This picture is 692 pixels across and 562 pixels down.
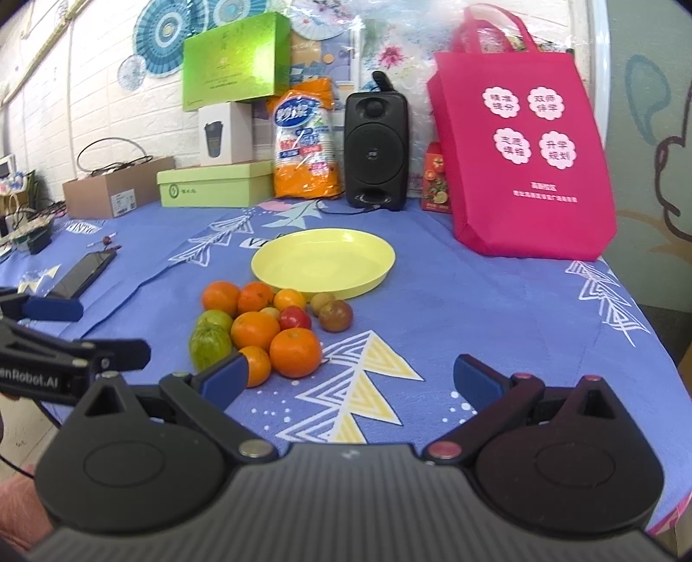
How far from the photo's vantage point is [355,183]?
604mm

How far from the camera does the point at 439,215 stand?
1.892 ft

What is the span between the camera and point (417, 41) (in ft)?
1.76

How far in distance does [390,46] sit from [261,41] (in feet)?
0.92

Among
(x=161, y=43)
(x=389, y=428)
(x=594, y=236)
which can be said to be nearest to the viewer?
(x=389, y=428)

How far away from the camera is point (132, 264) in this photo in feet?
1.41

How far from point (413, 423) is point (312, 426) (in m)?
0.07

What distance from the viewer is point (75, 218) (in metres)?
0.69

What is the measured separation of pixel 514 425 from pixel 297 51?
793mm

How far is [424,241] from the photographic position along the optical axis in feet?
1.57

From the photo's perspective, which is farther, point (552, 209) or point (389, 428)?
point (552, 209)

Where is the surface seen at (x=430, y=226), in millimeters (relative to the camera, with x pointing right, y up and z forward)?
(137, 85, 524)

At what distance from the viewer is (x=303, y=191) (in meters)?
0.66

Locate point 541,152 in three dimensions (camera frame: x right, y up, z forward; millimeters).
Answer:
(328, 212, 447)

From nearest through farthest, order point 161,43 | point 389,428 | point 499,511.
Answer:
point 499,511
point 389,428
point 161,43

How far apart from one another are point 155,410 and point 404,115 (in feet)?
1.91

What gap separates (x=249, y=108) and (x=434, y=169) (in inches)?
18.30

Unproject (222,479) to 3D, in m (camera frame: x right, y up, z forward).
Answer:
(-0.022, -0.036, 0.045)

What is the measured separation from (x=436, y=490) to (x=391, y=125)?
0.58 m

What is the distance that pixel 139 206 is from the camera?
0.72 m

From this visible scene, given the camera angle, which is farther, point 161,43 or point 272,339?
point 161,43

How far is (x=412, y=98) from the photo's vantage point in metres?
0.61

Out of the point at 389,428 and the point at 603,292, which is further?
the point at 603,292
